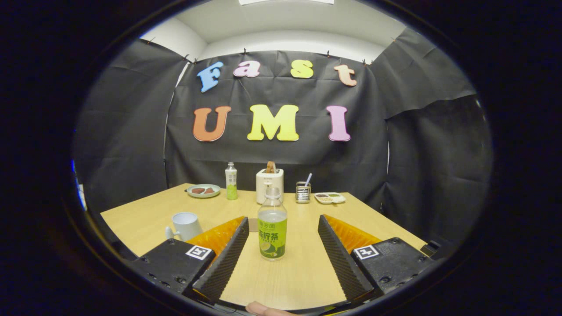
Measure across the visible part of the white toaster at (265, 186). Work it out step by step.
Actual size: about 12.5 cm
Edges: (256, 186), (283, 186)
Size in pixels = 283 - 256 = 27 px
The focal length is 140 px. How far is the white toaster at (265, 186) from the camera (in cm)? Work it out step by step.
Distance = focal length * actual size / size in pixels = 140 * 12.5 / 27 = 64.8 cm
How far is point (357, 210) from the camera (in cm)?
52.5
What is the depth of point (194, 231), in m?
0.25
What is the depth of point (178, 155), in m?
0.87
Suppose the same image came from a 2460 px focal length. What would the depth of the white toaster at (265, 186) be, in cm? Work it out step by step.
Distance = focal length * actual size / size in pixels = 2460 * 12.5 / 27 = 1138.9 cm
